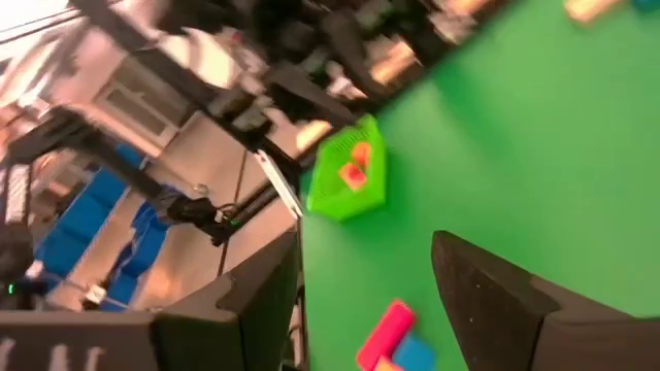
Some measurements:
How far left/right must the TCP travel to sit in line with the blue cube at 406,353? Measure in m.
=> Right: 0.059 m.
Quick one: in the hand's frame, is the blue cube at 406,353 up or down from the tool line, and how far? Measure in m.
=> Down: 0.197 m.
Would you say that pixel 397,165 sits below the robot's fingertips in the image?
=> No.
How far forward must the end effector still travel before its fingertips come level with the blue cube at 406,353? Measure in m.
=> 0.138 m.
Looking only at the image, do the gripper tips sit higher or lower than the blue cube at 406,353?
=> Higher.
